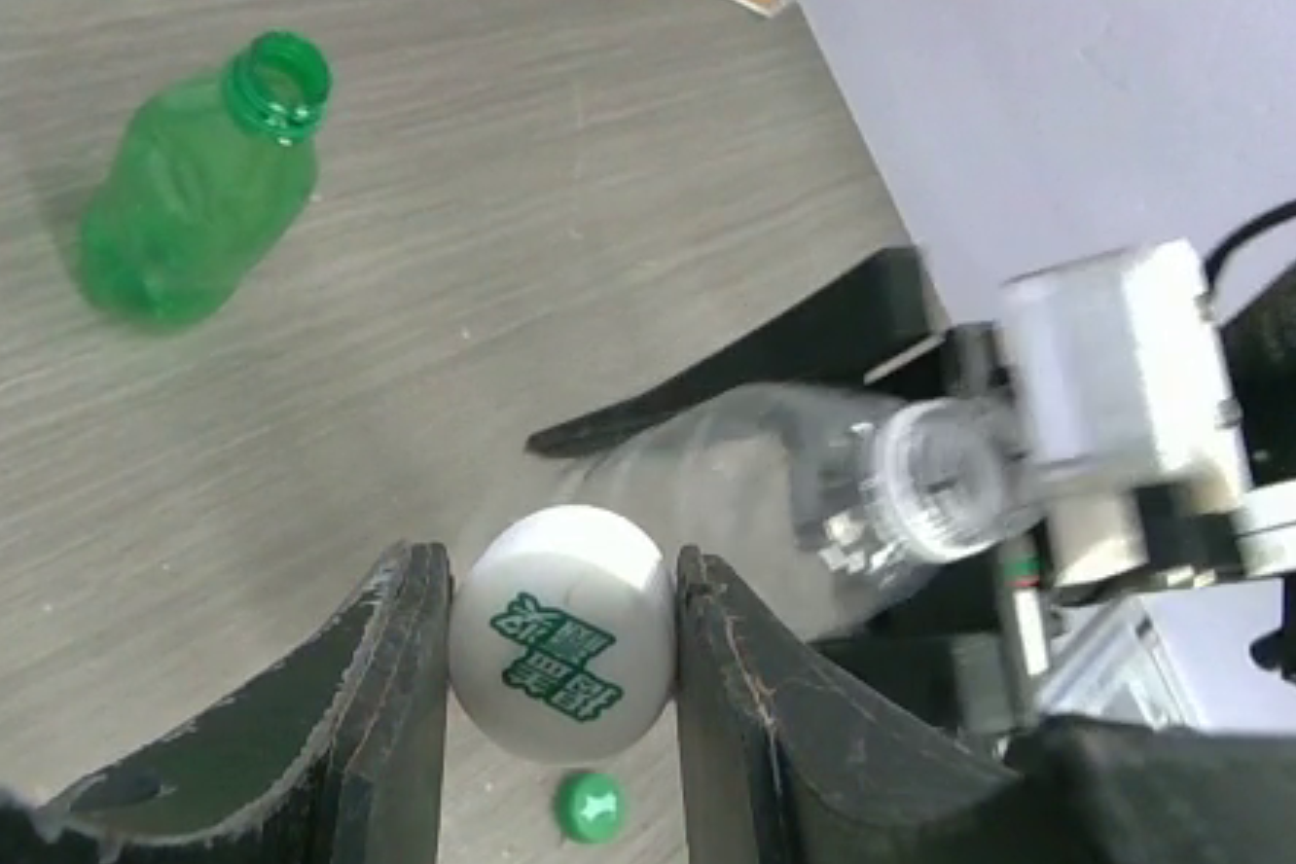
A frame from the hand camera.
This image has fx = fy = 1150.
Question: From the camera's view, which side of the small round white plastic cap at 561,634 faces away from the green bottle at 217,159, right or left, so a sideways reach there won't hit the green bottle at 217,159?
A: left
B: right
Answer: B

Question: If you slide a sheet of paper down over the printed photo from its top edge, which of the small round white plastic cap at 561,634 or the green bottle at 217,159 gets hidden first?
A: the green bottle
B: the small round white plastic cap
Answer: A

Question: If I want to set a napkin beside the green bottle at 217,159 on the side facing the small round white plastic cap at 561,634, which side of the green bottle at 217,159 is that in the image, right or left?
A: left
B: right
Answer: B

Question: Making a collage where they overlap and the real depth order is kept, which of the small round white plastic cap at 561,634 or the green bottle at 217,159 goes in front?
A: the green bottle
B: the small round white plastic cap
Answer: B

